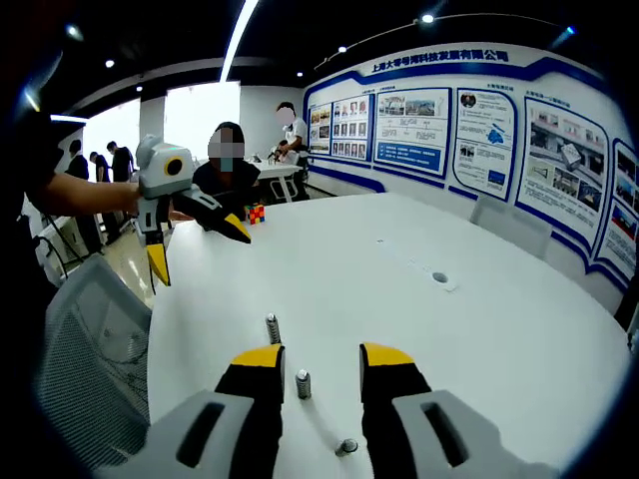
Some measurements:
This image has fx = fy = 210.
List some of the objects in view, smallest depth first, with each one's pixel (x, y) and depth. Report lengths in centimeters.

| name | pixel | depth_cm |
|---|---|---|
| small metal cylinder | [303, 378] | 17.9 |
| small metal cylinder | [272, 323] | 25.4 |
| colorful puzzle cube | [255, 213] | 67.5 |
| wall poster board | [412, 127] | 204.6 |
| gray mesh chair | [290, 183] | 251.7 |
| wall poster board | [350, 122] | 296.6 |
| wall poster board | [319, 116] | 367.6 |

